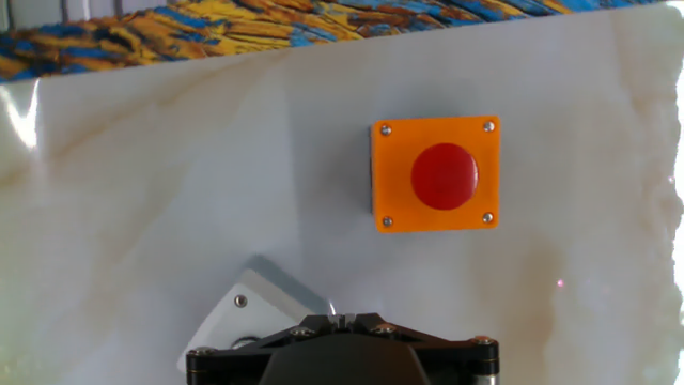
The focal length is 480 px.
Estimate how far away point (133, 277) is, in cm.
37.6
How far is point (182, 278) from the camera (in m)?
0.377
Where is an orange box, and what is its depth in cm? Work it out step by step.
Pixel: (435, 174)
Endpoints: (372, 176), (498, 172)
Span in pixels = √((498 - 372)² + (176 - 172)²) = 126 px
Actual span ≈ 7.9 cm
Distance = focal length · actual span / span in pixels = 480 · 7.9 / 126 = 30.1 cm
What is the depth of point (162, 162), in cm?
36.5
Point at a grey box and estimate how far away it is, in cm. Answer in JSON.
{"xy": [251, 310], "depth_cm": 30.5}
